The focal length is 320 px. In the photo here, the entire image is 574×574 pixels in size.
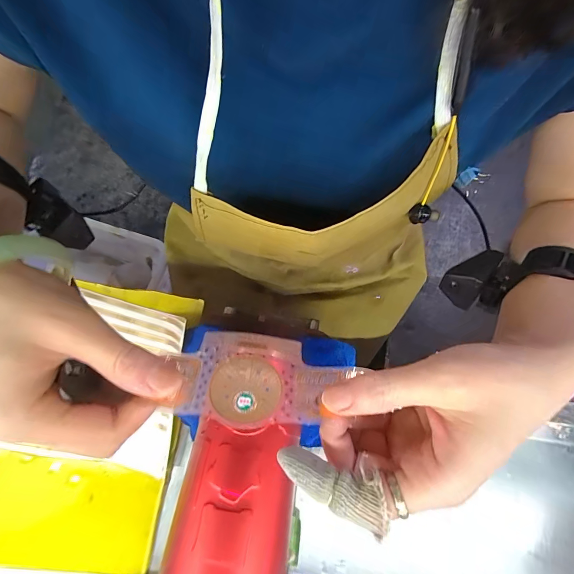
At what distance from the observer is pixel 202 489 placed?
211 millimetres

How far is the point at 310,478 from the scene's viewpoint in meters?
0.158

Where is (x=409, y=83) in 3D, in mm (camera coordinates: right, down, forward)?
(72, -119, 186)

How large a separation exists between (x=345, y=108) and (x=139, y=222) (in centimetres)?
99.6

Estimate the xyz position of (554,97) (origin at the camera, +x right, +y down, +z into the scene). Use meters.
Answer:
(0.163, -0.115, 0.193)

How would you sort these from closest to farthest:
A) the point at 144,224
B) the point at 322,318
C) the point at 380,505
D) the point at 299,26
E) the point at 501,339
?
the point at 380,505
the point at 299,26
the point at 501,339
the point at 322,318
the point at 144,224

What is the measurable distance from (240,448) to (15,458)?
0.275 m

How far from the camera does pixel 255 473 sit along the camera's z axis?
0.214m

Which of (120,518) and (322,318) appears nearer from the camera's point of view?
(120,518)

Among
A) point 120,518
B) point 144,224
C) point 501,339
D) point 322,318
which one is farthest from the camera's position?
point 144,224

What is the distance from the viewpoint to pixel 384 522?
146 millimetres

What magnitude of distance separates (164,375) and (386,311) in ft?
1.210

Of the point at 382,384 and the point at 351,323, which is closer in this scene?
the point at 382,384

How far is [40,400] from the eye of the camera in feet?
0.489

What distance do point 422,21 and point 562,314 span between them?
0.613 ft

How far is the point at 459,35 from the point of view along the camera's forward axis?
0.162 meters

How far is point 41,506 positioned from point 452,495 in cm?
38.0

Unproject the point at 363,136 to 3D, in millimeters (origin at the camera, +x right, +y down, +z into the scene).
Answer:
(50, -99, 209)

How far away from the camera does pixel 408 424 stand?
0.656ft

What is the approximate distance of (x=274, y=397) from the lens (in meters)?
0.177

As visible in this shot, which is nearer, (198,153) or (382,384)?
(382,384)

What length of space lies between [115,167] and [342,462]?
4.122ft

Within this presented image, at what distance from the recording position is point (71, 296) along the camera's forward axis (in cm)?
16.5
